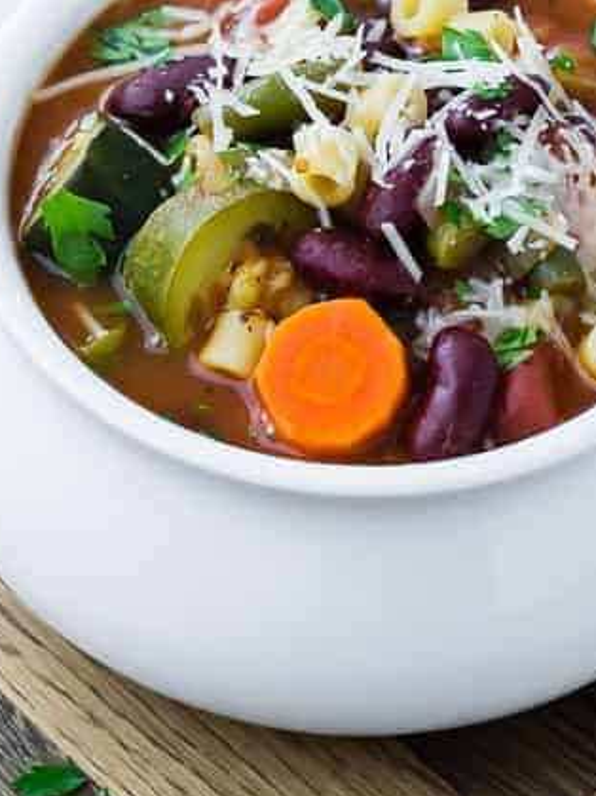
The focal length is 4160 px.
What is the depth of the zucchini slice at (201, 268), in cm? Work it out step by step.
Edge pixels: (282, 190), (148, 325)
True size ≈ 2.6 cm
Apparent size = √((282 - 148)² + (325 - 190)²) = 190 px
Distance = focal length × true size / apparent size = 4160 × 2.6 / 190 = 56.9 cm
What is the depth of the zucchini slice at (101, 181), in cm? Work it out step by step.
Edge pixels: (122, 126), (27, 245)
True size ≈ 2.1 cm
Apparent size = √((122 - 27)² + (245 - 126)²) = 152 px
Distance = focal length × true size / apparent size = 4160 × 2.1 / 152 = 57.5 cm
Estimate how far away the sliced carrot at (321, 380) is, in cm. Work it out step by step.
Edge pixels: (330, 300), (330, 462)
True size ≈ 2.1 cm
Apparent size = 462 - 300 = 162 px
Distance = focal length × true size / apparent size = 4160 × 2.1 / 162 = 53.9 cm
